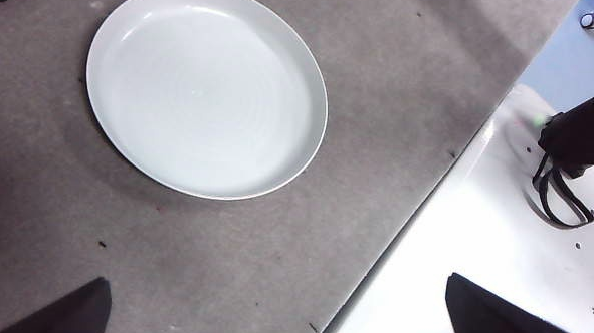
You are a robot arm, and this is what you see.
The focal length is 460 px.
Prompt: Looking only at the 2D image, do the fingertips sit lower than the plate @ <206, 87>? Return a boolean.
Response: true

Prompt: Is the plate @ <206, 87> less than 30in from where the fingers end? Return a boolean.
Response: true

